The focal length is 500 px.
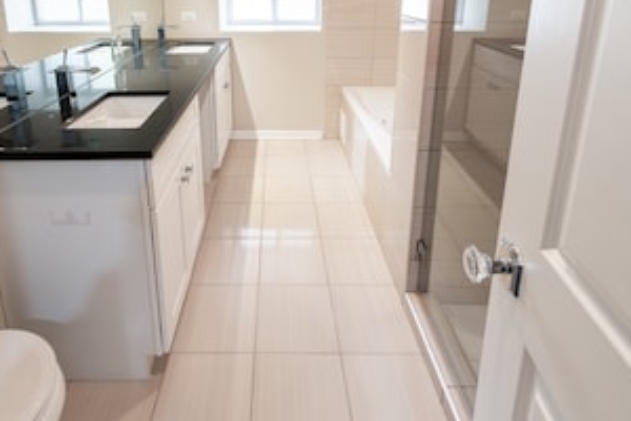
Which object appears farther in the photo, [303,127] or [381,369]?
[303,127]

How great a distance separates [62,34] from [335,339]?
1.86 m

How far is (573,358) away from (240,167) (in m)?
3.33

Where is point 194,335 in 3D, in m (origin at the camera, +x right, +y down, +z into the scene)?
(-0.53, 0.51, 2.20)

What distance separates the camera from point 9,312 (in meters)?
1.75

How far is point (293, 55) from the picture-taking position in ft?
13.5

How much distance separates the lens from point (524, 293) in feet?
2.95

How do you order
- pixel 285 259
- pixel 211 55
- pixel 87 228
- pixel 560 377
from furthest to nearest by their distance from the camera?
pixel 211 55 > pixel 285 259 > pixel 87 228 > pixel 560 377

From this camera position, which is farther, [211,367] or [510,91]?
[211,367]

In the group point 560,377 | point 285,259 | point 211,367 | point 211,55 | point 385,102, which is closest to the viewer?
point 560,377

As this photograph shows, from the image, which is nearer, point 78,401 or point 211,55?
point 78,401

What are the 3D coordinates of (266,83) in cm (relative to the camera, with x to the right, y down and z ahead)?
(-45, -113, 422)

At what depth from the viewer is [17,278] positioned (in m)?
1.69

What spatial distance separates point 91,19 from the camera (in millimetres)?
2472

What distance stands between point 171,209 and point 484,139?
1207 mm

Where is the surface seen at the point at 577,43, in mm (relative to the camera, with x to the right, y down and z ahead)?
(353, -234, 686)

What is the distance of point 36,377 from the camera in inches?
50.5

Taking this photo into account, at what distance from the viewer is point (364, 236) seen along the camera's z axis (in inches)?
118

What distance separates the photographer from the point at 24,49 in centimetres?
186

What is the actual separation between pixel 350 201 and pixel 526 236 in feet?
8.39

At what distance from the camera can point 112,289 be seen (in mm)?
1760

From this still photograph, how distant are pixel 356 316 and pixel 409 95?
101cm

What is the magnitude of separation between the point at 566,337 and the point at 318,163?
331 cm
